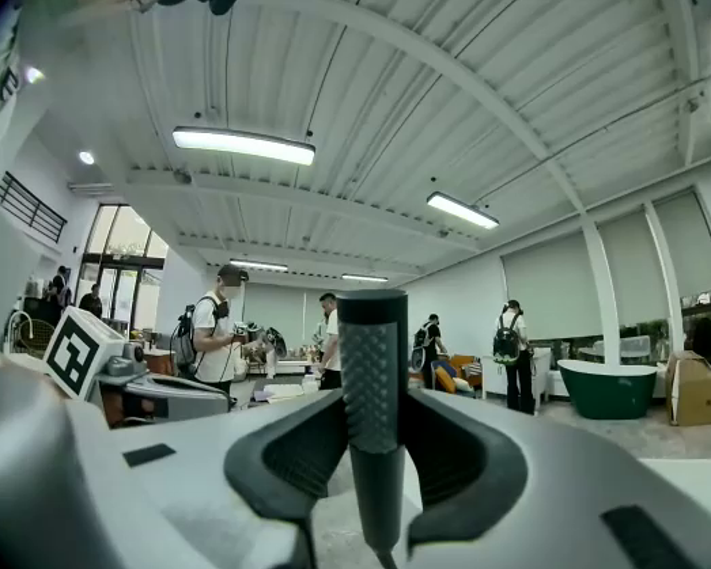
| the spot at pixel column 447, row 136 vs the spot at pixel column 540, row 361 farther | spot at pixel column 540, row 361 |
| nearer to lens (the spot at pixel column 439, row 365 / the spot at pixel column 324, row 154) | spot at pixel column 324, row 154 |
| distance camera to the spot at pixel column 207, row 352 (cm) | 122 |
